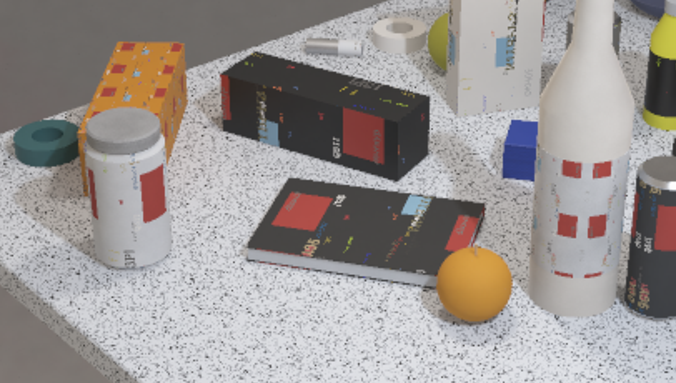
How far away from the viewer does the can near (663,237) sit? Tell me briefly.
I'd say 1.24 metres.
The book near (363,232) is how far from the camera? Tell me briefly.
Somewhere near 1.38 metres.
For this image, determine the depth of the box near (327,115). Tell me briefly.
Roughly 1.50 metres.
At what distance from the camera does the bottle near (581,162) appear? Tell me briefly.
That's 1.22 metres.
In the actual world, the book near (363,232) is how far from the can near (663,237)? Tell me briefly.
That's roughly 0.28 metres.
